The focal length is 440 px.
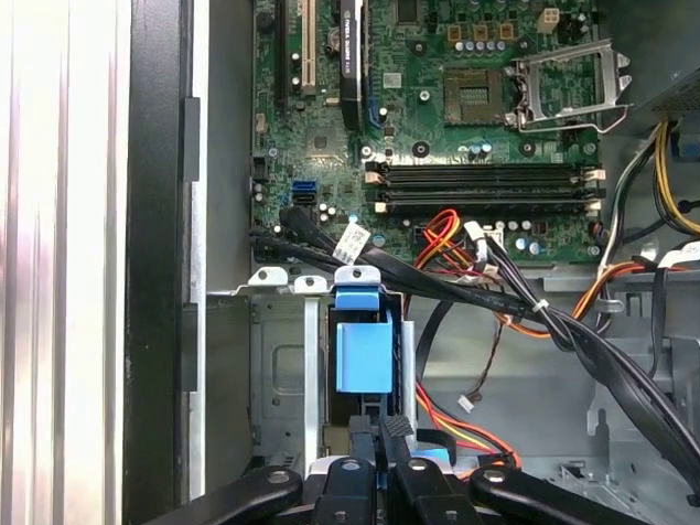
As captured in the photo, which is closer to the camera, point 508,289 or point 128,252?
point 128,252

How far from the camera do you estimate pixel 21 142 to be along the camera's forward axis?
340 mm

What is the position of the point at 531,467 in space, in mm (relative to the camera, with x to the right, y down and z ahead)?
(130, 146, 308)

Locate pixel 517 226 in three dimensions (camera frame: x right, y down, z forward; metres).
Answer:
(0.113, -0.024, 0.295)

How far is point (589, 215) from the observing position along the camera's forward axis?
305mm

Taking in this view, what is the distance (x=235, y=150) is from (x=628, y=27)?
0.266m

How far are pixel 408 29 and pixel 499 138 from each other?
4.09 inches

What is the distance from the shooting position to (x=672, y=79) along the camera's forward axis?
245 mm

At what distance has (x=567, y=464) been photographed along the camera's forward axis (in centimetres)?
30.9

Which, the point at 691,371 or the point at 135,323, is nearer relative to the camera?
the point at 135,323

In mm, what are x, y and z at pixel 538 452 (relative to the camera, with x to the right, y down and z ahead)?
(136, 137, 312)

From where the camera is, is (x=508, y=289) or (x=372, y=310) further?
(x=508, y=289)

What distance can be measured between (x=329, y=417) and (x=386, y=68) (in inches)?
9.88

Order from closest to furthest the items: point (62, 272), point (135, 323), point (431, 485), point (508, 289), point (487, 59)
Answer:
point (431, 485) < point (135, 323) < point (508, 289) < point (487, 59) < point (62, 272)

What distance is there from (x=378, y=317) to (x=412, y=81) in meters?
0.209

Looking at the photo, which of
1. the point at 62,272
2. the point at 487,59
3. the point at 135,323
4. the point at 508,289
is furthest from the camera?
the point at 62,272

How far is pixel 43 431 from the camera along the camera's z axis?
0.326m

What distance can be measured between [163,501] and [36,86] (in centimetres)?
34.6

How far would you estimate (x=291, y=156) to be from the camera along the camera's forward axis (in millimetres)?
313

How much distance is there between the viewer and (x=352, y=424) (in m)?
0.161

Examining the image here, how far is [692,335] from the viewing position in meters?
0.219

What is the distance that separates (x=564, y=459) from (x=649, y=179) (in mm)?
210

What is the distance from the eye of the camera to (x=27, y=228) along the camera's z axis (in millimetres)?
336
